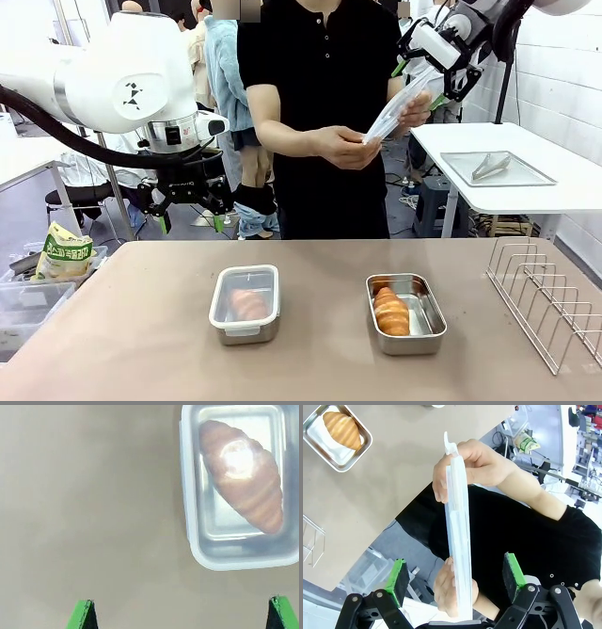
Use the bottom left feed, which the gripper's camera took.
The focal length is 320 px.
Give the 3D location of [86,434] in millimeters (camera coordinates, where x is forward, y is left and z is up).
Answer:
(361, 75, 98)

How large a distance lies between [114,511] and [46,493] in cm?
9.1

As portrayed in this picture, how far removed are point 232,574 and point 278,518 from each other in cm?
10.0

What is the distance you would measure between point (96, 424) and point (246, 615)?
1.028 ft

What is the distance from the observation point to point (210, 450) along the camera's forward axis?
315 mm

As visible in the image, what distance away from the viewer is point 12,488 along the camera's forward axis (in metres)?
0.39

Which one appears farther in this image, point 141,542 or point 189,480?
point 141,542

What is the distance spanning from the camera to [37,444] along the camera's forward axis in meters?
0.37

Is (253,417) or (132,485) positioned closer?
(253,417)

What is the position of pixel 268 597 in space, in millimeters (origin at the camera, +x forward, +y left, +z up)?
(389, -157, -107)

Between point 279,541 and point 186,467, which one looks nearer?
point 186,467

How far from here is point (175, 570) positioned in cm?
39.4

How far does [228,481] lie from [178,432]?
8.5 cm

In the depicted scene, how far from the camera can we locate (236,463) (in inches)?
12.03

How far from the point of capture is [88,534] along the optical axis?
0.39 m

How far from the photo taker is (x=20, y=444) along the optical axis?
14.70 inches

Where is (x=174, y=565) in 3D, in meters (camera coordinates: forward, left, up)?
(0.392, -0.031, -0.061)

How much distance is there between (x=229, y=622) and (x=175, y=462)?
0.745 ft

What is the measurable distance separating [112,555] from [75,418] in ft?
0.58

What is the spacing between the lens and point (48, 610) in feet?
1.43

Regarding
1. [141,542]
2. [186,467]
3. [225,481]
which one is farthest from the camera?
[141,542]

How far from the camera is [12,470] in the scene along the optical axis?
384 millimetres

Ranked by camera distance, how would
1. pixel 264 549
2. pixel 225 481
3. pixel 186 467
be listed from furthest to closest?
pixel 264 549
pixel 186 467
pixel 225 481
